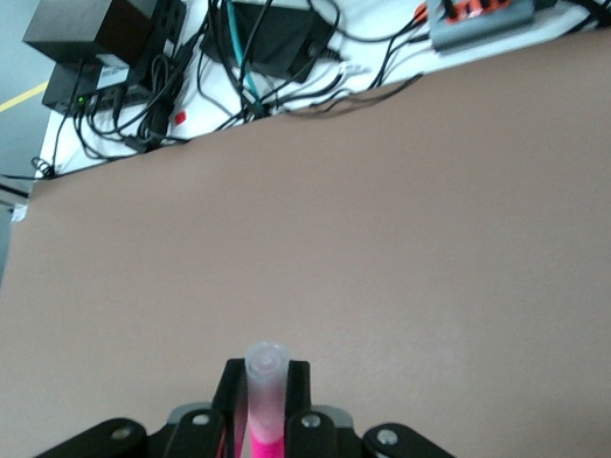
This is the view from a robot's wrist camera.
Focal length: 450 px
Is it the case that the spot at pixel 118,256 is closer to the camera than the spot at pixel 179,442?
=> no
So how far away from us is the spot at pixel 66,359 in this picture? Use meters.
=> Roughly 0.625 m.
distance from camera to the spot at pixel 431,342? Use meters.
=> Looks like 0.391 m.
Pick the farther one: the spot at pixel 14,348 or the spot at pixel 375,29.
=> The spot at pixel 14,348 is further.
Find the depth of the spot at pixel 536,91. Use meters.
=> It's about 0.409 m away.
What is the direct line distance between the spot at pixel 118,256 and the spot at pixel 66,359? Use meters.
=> approx 0.163 m
